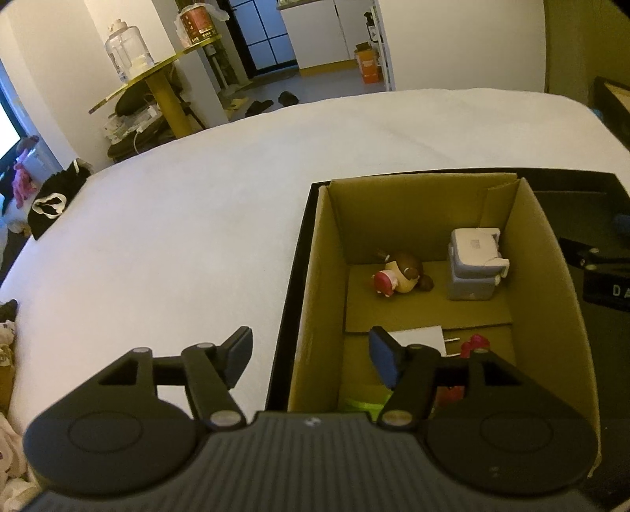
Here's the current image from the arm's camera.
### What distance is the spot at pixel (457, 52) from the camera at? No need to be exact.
Its depth is about 104 centimetres.

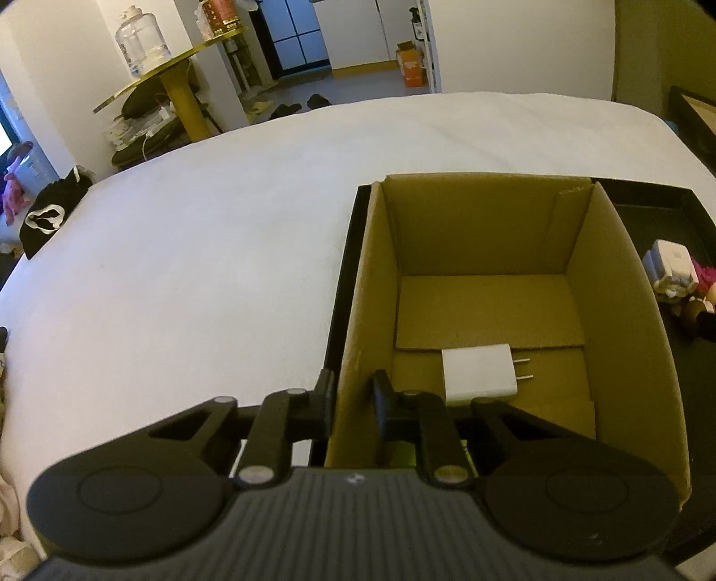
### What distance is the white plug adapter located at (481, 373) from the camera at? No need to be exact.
Its depth is about 19 centimetres.

